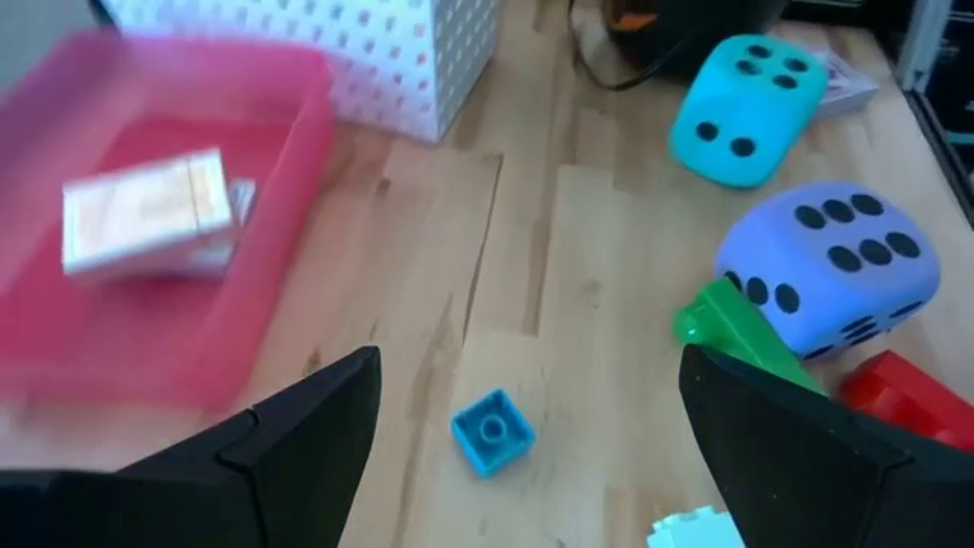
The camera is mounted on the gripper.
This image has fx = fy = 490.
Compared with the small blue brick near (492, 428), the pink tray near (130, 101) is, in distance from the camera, farther.
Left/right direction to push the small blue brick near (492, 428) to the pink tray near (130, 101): left.
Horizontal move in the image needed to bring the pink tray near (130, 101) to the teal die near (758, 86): right.
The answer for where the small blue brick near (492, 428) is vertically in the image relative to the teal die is down.
